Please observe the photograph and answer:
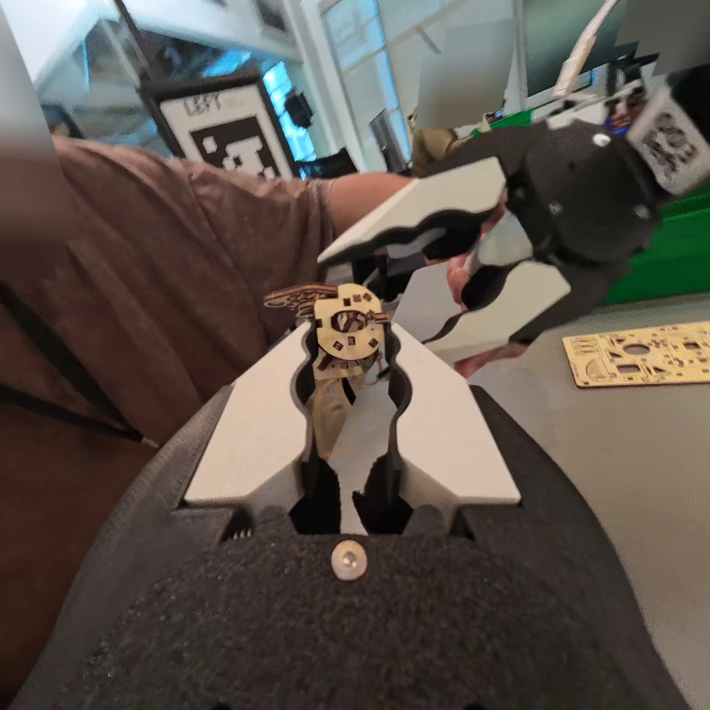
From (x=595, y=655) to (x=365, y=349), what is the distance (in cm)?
10.4

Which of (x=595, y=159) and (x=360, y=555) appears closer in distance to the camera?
(x=360, y=555)

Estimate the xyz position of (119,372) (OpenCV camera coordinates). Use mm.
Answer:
(-245, 18, 309)

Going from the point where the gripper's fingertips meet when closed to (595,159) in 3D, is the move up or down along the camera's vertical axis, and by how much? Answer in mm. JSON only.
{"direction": "up", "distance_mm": 81}

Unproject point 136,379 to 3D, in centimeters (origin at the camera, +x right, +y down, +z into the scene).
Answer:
(-23.5, 2.6, 32.1)

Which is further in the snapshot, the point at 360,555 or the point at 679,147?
the point at 679,147

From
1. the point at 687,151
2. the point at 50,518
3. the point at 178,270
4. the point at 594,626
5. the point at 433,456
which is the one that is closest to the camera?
the point at 594,626

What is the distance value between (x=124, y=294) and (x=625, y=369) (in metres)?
0.517

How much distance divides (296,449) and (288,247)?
0.380 meters

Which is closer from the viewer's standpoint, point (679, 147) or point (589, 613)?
point (589, 613)

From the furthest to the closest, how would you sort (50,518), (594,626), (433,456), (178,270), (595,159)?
(178,270)
(50,518)
(595,159)
(433,456)
(594,626)

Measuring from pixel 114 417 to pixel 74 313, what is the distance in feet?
0.352

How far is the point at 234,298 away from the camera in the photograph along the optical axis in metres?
0.396

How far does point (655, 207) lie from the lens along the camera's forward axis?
5.72 inches

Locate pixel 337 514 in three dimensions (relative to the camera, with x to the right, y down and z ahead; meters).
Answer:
(-0.017, 0.153, 0.285)

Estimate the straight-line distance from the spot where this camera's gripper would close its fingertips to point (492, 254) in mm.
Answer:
94

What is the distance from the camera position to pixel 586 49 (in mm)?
1526

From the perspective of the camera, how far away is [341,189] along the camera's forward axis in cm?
39.1

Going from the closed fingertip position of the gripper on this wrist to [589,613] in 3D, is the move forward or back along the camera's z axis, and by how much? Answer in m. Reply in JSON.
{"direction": "back", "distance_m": 0.105}

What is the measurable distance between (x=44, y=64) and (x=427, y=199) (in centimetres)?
386.9

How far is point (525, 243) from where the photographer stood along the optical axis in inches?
6.37

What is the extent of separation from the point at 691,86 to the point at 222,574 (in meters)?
0.203

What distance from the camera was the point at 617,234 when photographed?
0.471 feet

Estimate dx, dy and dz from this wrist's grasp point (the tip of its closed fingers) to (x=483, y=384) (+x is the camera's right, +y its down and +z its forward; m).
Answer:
(0.157, 0.050, 0.208)

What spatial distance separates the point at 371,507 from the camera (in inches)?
10.87

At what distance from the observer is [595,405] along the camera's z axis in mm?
283

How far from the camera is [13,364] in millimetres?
247
